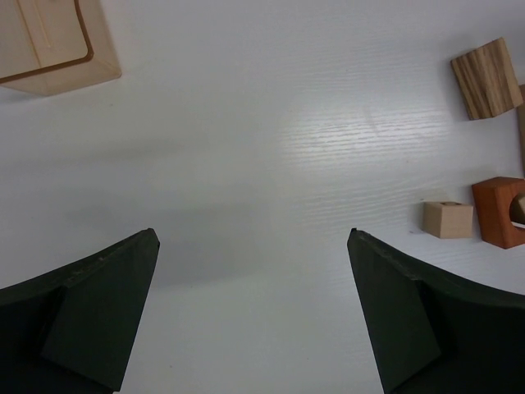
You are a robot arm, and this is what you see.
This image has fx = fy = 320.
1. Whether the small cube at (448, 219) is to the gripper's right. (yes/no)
yes
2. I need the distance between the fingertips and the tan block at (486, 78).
Distance is 256 mm.
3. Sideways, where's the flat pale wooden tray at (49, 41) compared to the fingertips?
It comes to 175 mm left.
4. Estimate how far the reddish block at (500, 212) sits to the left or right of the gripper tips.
Should be 219 mm right.
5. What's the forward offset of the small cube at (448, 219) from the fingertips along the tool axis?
I'd say 84 mm.
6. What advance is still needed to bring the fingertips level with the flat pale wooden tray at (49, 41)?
195 mm more.
